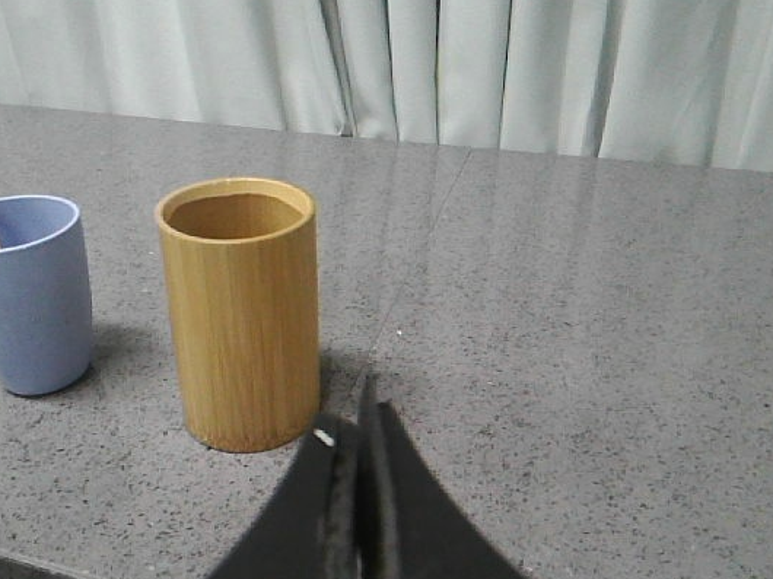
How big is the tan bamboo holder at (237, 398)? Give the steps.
Real span ≈ 15.0 cm
Opposite edges: (233, 178), (248, 450)
Span in pixels = √((248 − 233)² + (450 − 178)²) = 272 px
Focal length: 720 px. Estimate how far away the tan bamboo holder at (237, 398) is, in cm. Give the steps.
Distance from the camera = focal length × real span ÷ span in pixels = 720 × 15.0 ÷ 272 = 39.7 cm
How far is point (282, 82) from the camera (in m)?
0.892
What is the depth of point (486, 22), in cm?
76.8
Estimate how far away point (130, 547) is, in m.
0.339
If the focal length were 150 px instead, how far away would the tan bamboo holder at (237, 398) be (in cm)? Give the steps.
Distance from the camera = focal length × real span ÷ span in pixels = 150 × 15.0 ÷ 272 = 8.3 cm
